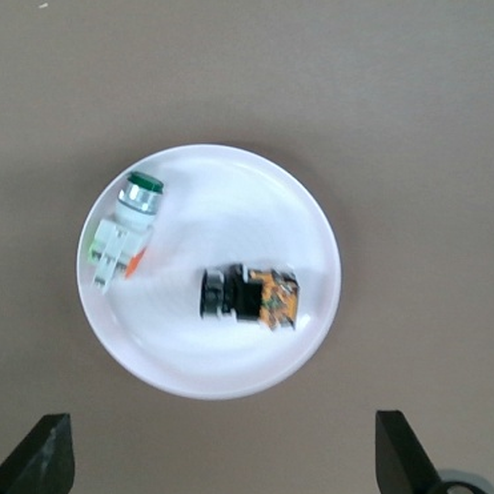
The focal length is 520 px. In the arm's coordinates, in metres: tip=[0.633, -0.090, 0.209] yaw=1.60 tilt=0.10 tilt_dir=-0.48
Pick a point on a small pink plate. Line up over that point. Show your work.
Small pink plate: at (216, 370)
Going straight down, the gripper lands at: (254, 255)
Error right in the image ~ -0.030 m
Error up in the image ~ -0.090 m
Image right, in the arm's axes = (cos(yaw), sin(yaw)) = (cos(1.60), sin(1.60)) = (-0.029, 1.000)
Image up, in the arm's axes = (-sin(yaw), cos(yaw)) = (-1.000, -0.029)
Move = error right * image right + error up * image up = -0.030 * (-0.029, 1.000) + (-0.090) * (-1.000, -0.029) = (0.091, -0.027) m
New position = tip + move = (0.633, -0.090) + (0.091, -0.027) = (0.724, -0.117) m
Distance to move = sqrt(0.091**2 + (-0.027)**2) = 0.095 m
Lined up already (within 0.02 m)? 0.095 >= 0.02, so no
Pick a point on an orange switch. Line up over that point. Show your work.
Orange switch: at (249, 296)
Going straight down, the gripper lands at: (254, 255)
Error right in the image ~ -0.003 m
Error up in the image ~ -0.022 m
Image right, in the arm's axes = (cos(yaw), sin(yaw)) = (cos(1.60), sin(1.60)) = (-0.029, 1.000)
Image up, in the arm's axes = (-sin(yaw), cos(yaw)) = (-1.000, -0.029)
Move = error right * image right + error up * image up = -0.003 * (-0.029, 1.000) + (-0.022) * (-1.000, -0.029) = (0.022, -0.002) m
New position = tip + move = (0.633, -0.090) + (0.022, -0.002) = (0.655, -0.092) m
Distance to move = sqrt(0.022**2 + (-0.002)**2) = 0.022 m
Lined up already (within 0.02 m)? 0.022 >= 0.02, so no
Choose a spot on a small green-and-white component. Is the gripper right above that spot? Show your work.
Small green-and-white component: at (123, 231)
Going straight down, the gripper lands at: (254, 255)
Error right in the image ~ -0.084 m
Error up in the image ~ 0.025 m
Image right, in the arm's axes = (cos(yaw), sin(yaw)) = (cos(1.60), sin(1.60)) = (-0.029, 1.000)
Image up, in the arm's axes = (-sin(yaw), cos(yaw)) = (-1.000, -0.029)
Move = error right * image right + error up * image up = -0.084 * (-0.029, 1.000) + 0.025 * (-1.000, -0.029) = (-0.023, -0.085) m
New position = tip + move = (0.633, -0.090) + (-0.023, -0.085) = (0.610, -0.175) m
Distance to move = sqrt((-0.023)**2 + (-0.085)**2) = 0.088 m
Lined up (within 0.02 m)? 0.088 >= 0.02, so no
